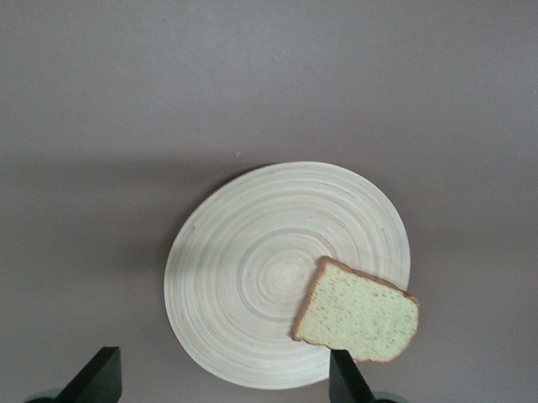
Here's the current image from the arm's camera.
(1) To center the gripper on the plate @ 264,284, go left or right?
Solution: Right.
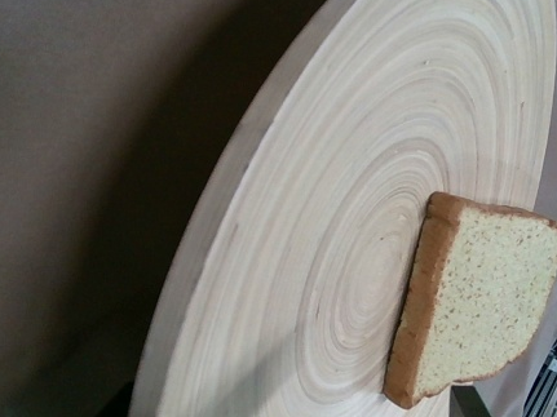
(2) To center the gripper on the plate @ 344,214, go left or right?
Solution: Right.
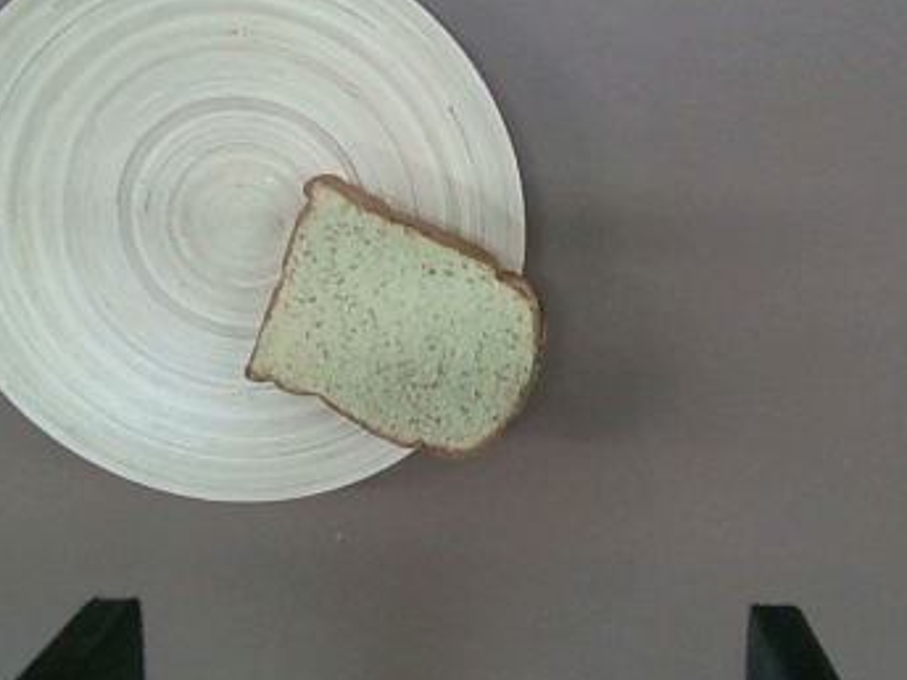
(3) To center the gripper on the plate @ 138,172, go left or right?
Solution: Left.
